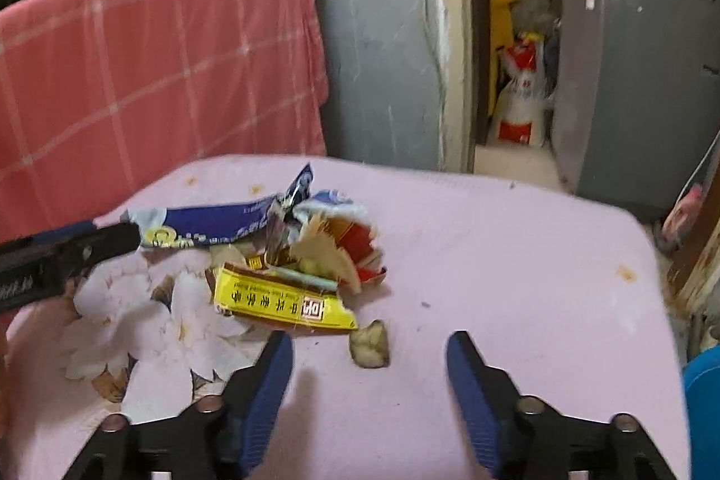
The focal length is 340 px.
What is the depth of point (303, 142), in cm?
56.8
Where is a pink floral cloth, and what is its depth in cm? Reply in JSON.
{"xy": [508, 267], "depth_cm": 17.3}
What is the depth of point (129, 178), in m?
0.300
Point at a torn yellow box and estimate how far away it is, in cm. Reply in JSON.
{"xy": [285, 304], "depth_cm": 14.8}
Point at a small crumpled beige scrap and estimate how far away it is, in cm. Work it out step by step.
Position in the image: (370, 344)
Opposite edges: (348, 347), (389, 342)
Size in the image = sqrt((389 - 348)^2 + (347 - 342)^2) = 41 px
Actual size ≈ 1.7 cm
Distance = focal length * actual size / size in the image = 340 * 1.7 / 41 = 14.1 cm
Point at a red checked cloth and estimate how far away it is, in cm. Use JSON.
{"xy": [145, 61], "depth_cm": 25.9}
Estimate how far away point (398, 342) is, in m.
0.146
